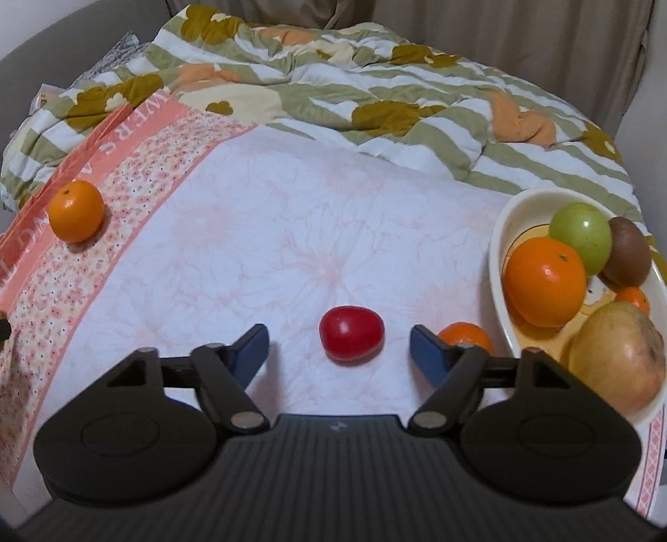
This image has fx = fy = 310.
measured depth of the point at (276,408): 0.153 m
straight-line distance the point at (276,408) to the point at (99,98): 1.004 m
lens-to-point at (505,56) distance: 0.910 m
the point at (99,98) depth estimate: 0.637 m
